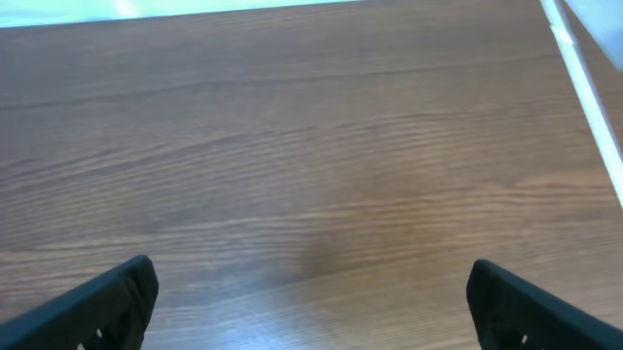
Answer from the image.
quick check: the spot at (155, 294) or the spot at (367, 185) closer to cam?
Answer: Going with the spot at (155, 294).
Please compare the spot at (274, 31) and the spot at (306, 189) and say which is nearer to the camera.
Answer: The spot at (306, 189) is the nearer one.
Is the distance from the camera to the spot at (113, 56) smaller than the distance from the camera to the spot at (339, 257)? True or false?
Answer: False.
